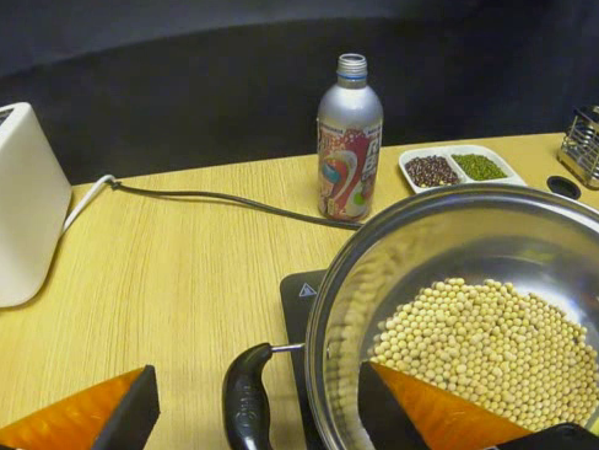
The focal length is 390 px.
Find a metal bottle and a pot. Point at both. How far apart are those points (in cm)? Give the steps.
Metal bottle: pixel (351, 107), depth ≈ 32.6 cm
Pot: pixel (471, 232), depth ≈ 24.2 cm
Offset in the image plane ≈ 13.6 cm
Depth offset = 32.6 - 24.2 = 8.4 cm
Distance = √(offset in the image plane² + depth offset²) = √(13.6² + 8.4²) = 16.0 cm
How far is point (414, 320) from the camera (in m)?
0.23
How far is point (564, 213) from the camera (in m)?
0.21
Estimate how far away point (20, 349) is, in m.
0.30
